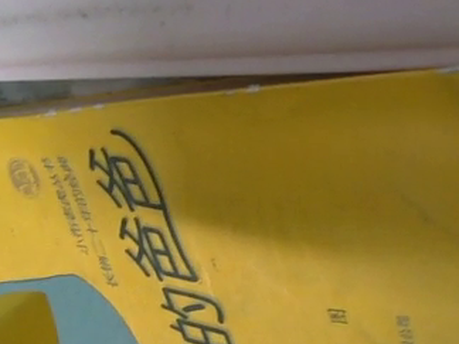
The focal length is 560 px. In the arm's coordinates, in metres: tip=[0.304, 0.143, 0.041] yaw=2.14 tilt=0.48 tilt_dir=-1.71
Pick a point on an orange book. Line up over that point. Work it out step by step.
Orange book: pixel (320, 187)
Where the gripper would land: (328, 293)
Offset right in the image ~ 0.000 m
Offset up in the image ~ 0.020 m
Image right, in the arm's axes = (cos(yaw), sin(yaw)) = (cos(2.14), sin(2.14)) = (-0.539, 0.842)
Image up, in the arm's axes = (-sin(yaw), cos(yaw)) = (-0.842, -0.539)
Move = offset right * image right + offset up * image up = 0.000 * (-0.539, 0.842) + 0.020 * (-0.842, -0.539) = (-0.017, -0.011) m
Goal = tip + move = (0.304, 0.143) + (-0.017, -0.011) = (0.287, 0.132) m
Distance to move = sqrt((-0.017)**2 + (-0.011)**2) = 0.02025 m
Lined up already (within 0.02 m)? 0.02025 >= 0.02, so no
